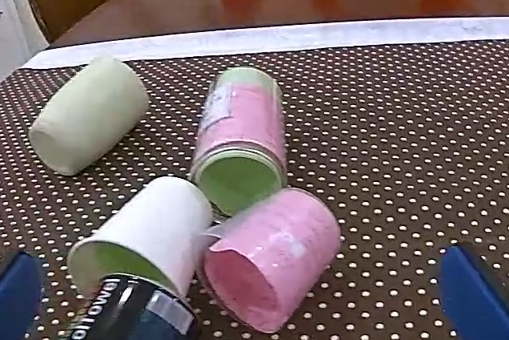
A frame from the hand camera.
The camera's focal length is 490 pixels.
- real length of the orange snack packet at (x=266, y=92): Not in frame
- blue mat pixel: Blue mat not visible
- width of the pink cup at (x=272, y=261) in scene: 2.4 inches
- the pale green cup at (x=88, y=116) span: 4.8 inches
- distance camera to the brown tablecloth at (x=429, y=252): 11.6 inches
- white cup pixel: (x=148, y=236)
